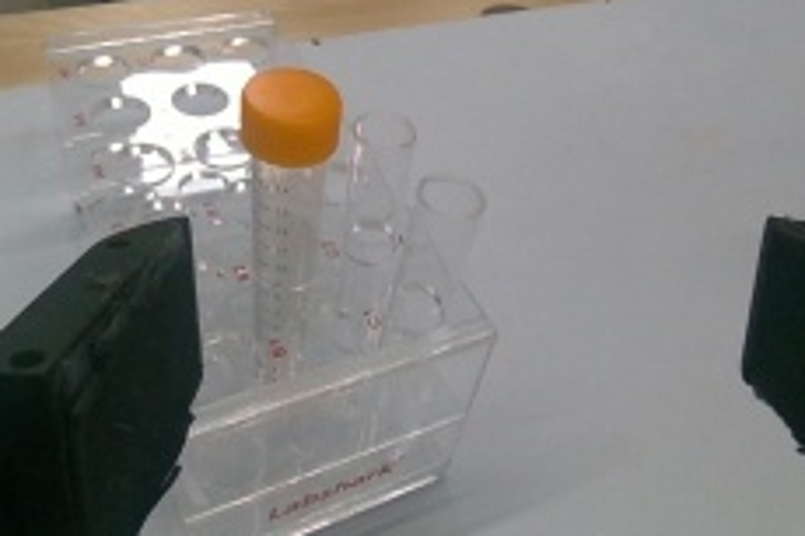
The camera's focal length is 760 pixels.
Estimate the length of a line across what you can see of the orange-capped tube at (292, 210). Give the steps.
Physical size: about 6.7 cm
Endpoints: (292, 68), (292, 373)
Size in pixels = 373 - 68 = 305 px
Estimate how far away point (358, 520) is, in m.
0.220
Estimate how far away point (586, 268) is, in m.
0.308
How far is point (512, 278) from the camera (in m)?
0.298
